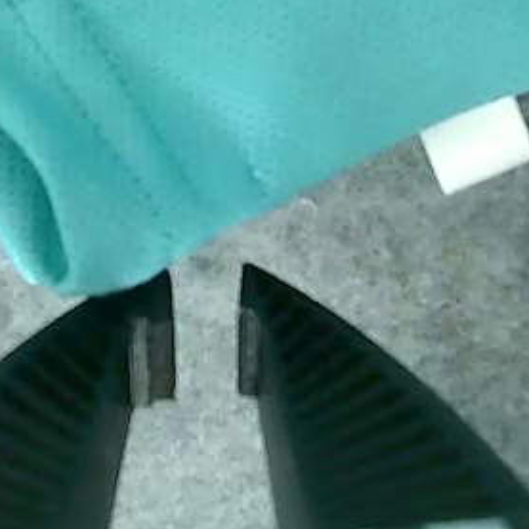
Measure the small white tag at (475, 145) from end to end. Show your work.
Real size ≈ 1.4 cm
Endpoints: (430, 164), (526, 125)
Size in the image = √((526 - 430)² + (164 - 125)²) = 104 px
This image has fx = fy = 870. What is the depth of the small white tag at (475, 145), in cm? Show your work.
Distance from the camera = focal length × real size / size in the image = 870 × 1.4 / 104 = 11.7 cm
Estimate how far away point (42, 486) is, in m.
0.09
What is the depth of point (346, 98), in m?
0.12
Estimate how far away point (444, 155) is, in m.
0.13
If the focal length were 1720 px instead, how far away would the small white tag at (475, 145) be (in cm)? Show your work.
Distance from the camera = focal length × real size / size in the image = 1720 × 1.4 / 104 = 23.2 cm
